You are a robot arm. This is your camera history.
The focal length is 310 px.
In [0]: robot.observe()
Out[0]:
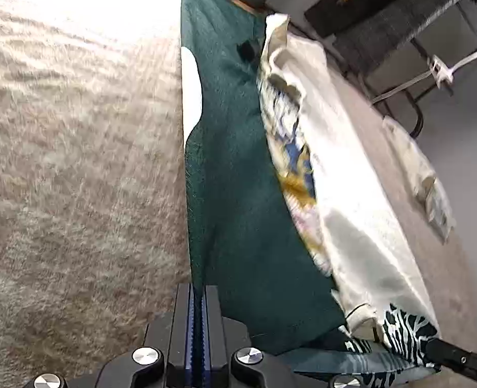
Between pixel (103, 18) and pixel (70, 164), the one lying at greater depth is pixel (103, 18).
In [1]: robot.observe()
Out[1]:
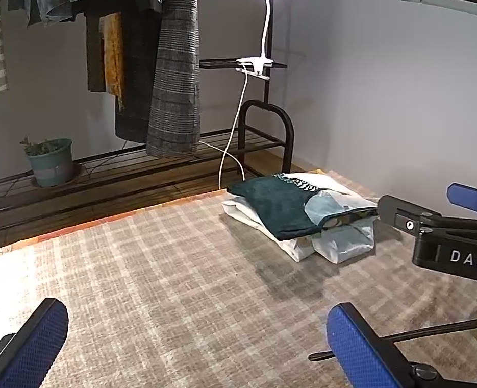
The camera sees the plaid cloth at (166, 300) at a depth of 384 mm.
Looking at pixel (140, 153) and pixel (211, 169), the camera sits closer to pixel (140, 153).
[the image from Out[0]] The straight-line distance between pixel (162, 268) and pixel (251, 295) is 56 mm.
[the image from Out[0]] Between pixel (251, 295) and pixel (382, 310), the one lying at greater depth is pixel (382, 310).
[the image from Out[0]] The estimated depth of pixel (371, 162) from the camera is 442 mm.
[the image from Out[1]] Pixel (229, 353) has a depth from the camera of 321 mm.
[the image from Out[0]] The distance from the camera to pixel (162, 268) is 160 mm.
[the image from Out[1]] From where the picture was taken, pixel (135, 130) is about 1023 mm away.
